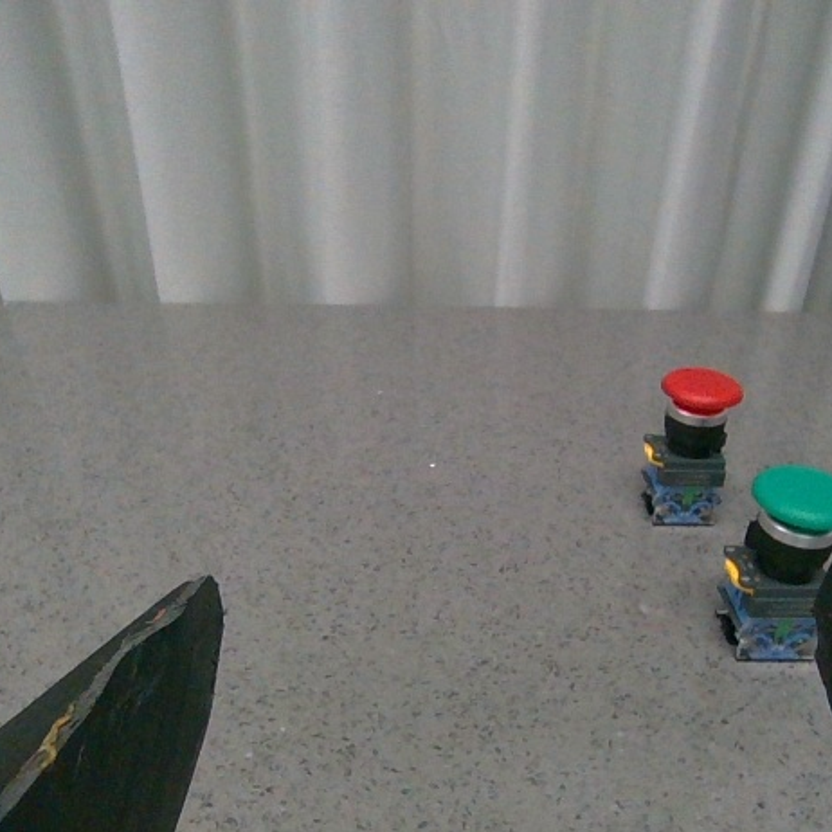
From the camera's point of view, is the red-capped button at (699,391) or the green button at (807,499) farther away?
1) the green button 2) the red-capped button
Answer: 2)
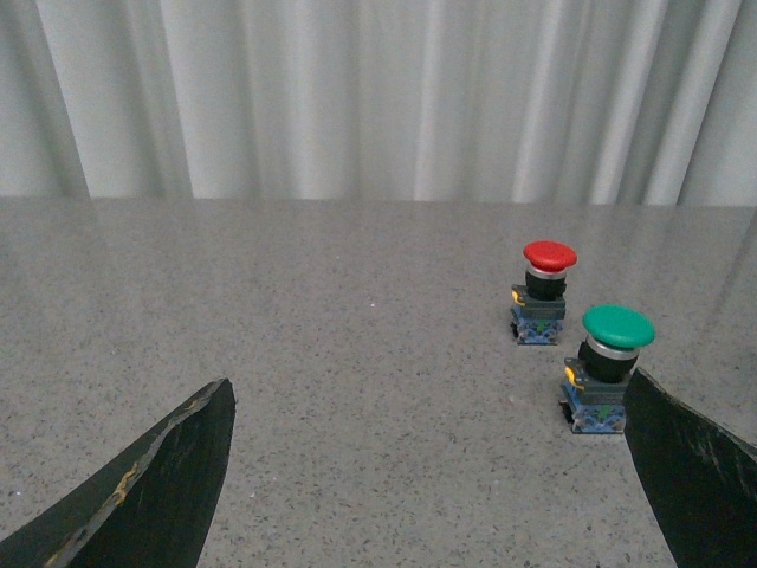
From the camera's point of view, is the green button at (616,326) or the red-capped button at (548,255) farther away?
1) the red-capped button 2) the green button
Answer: 1)
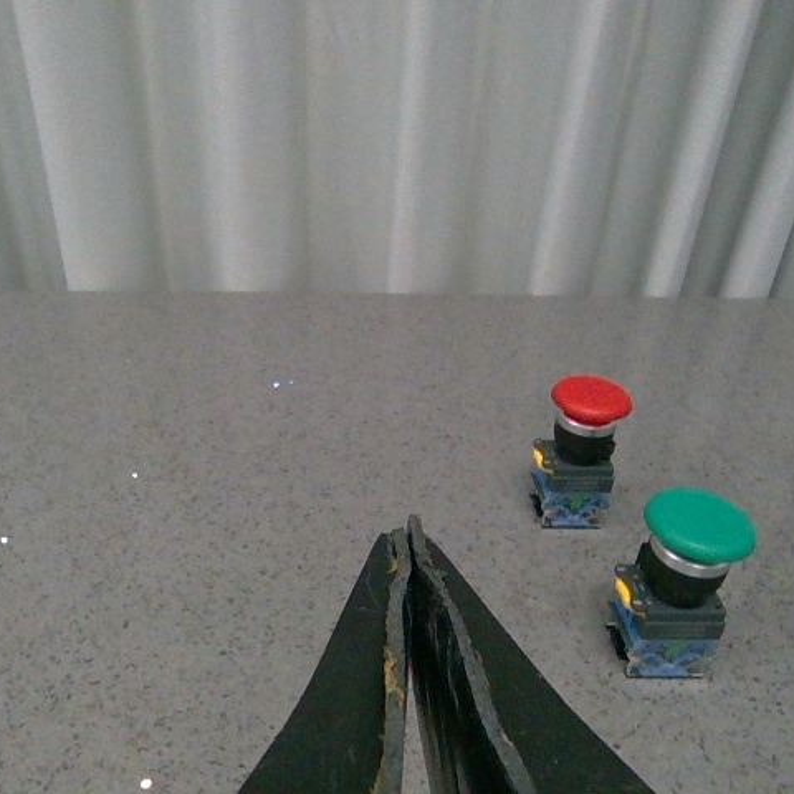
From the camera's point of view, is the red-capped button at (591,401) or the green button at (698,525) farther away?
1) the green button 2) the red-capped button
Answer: 2)
